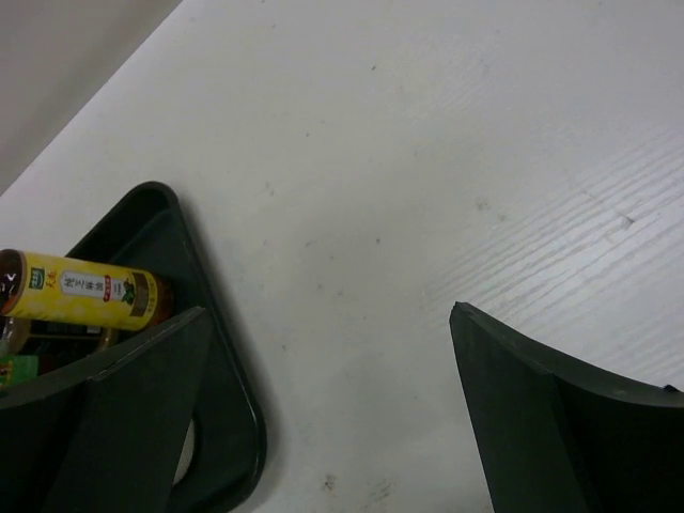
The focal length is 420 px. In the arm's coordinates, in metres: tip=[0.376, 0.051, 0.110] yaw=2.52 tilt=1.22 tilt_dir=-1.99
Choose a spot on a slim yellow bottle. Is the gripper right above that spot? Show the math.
Slim yellow bottle: pixel (44, 288)
Where the gripper would land: (416, 337)
Error right in the picture: about -0.181 m
Error up in the picture: about 0.031 m
Picture right, in the arm's axes = (cos(yaw), sin(yaw)) = (cos(2.52), sin(2.52)) = (-0.813, 0.582)
Picture up, in the arm's axes = (-sin(yaw), cos(yaw)) = (-0.582, -0.813)
Move = error right * picture right + error up * picture up = -0.181 * (-0.813, 0.582) + 0.031 * (-0.582, -0.813) = (0.129, -0.131) m
Target = tip + move = (0.376, 0.051) + (0.129, -0.131) = (0.505, -0.080) m
Length of the move = sqrt(0.129^2 + (-0.131)^2) = 0.184 m
Lined up (within 0.02 m)? 0.184 >= 0.02, so no
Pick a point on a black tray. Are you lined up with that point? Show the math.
Black tray: pixel (143, 234)
Where the gripper would land: (416, 337)
Error right in the picture: about -0.224 m
Error up in the picture: about 0.098 m
Picture right, in the arm's axes = (cos(yaw), sin(yaw)) = (cos(2.52), sin(2.52)) = (-0.813, 0.582)
Picture up, in the arm's axes = (-sin(yaw), cos(yaw)) = (-0.582, -0.813)
Move = error right * picture right + error up * picture up = -0.224 * (-0.813, 0.582) + 0.098 * (-0.582, -0.813) = (0.125, -0.210) m
Target = tip + move = (0.376, 0.051) + (0.125, -0.210) = (0.501, -0.159) m
Length of the move = sqrt(0.125^2 + (-0.210)^2) = 0.244 m
Lined up (within 0.02 m)? 0.244 >= 0.02, so no
